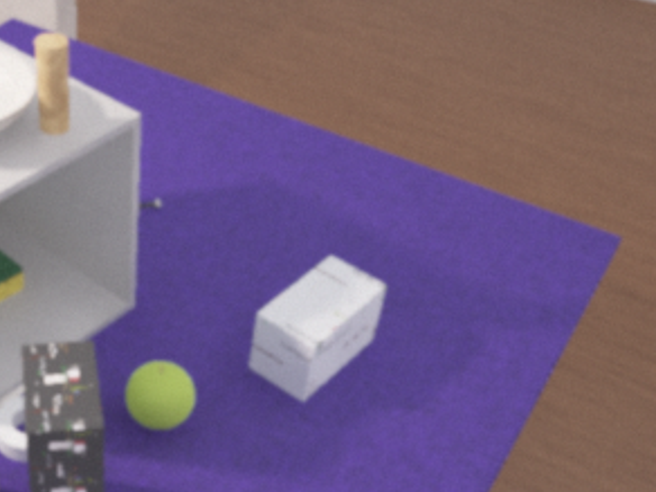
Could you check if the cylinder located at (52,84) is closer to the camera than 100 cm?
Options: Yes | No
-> Yes
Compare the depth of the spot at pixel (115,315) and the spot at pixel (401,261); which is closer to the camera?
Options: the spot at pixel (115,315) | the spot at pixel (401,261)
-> the spot at pixel (115,315)
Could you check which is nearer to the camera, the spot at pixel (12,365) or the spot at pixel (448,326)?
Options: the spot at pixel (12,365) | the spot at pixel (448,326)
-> the spot at pixel (12,365)
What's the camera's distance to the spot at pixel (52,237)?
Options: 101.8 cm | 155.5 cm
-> 101.8 cm
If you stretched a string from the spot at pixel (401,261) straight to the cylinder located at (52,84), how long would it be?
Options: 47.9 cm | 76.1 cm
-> 47.9 cm
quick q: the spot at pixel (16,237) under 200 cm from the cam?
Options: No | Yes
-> Yes
